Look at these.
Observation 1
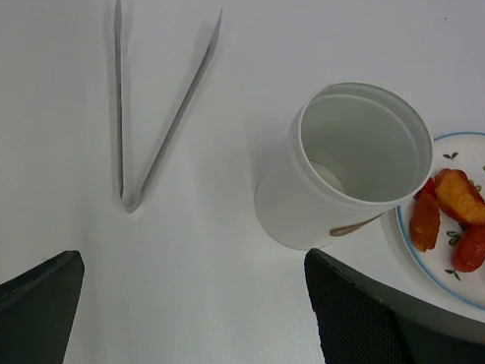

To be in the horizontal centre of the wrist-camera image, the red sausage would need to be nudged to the left.
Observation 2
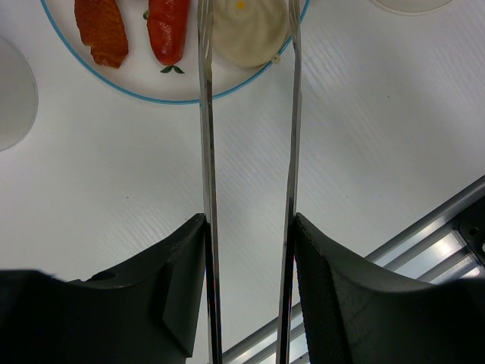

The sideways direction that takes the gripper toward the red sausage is left.
